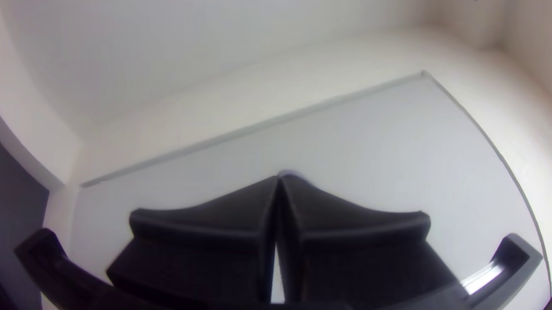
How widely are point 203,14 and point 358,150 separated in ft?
2.699

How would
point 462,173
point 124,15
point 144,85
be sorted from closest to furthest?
1. point 462,173
2. point 124,15
3. point 144,85

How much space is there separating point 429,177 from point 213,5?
3.375ft

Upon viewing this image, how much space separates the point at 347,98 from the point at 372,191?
1.208ft

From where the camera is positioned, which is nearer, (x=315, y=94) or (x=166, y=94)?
(x=315, y=94)

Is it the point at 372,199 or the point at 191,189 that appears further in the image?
the point at 191,189

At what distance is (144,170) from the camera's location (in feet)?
2.499

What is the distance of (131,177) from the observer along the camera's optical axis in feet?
2.479

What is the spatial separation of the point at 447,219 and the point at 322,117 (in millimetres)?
534

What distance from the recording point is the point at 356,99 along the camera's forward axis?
2.407ft

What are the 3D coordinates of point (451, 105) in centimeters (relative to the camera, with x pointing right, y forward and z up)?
(69.1, 62.0, 16.7)

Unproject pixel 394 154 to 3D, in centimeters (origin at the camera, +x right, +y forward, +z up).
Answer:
(36.0, 58.7, -0.7)

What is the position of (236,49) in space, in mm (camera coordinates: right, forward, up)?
(-188, 895, 484)

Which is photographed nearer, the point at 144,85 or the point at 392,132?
the point at 392,132

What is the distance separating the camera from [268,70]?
3.004ft

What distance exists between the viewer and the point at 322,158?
0.639 m

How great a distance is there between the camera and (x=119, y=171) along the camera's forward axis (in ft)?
2.553

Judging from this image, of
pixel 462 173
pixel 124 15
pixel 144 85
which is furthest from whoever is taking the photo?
pixel 144 85

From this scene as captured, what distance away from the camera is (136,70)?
844mm

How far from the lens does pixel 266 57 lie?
958mm

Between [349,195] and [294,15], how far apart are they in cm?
79.3

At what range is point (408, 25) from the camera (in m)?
0.919

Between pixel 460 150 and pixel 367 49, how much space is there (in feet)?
2.104
